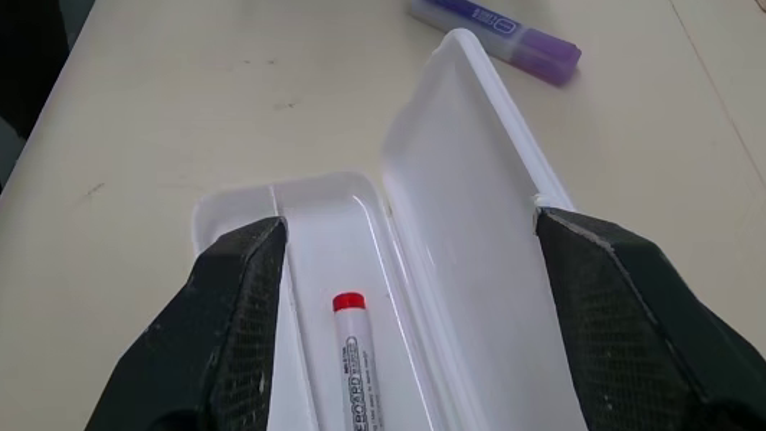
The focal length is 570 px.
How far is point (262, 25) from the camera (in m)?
0.362
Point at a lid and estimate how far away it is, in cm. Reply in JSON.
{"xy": [470, 176], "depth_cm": 20.3}
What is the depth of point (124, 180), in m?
0.290
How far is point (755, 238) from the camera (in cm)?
28.3
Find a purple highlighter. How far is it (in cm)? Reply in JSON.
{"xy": [533, 51], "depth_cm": 32.6}
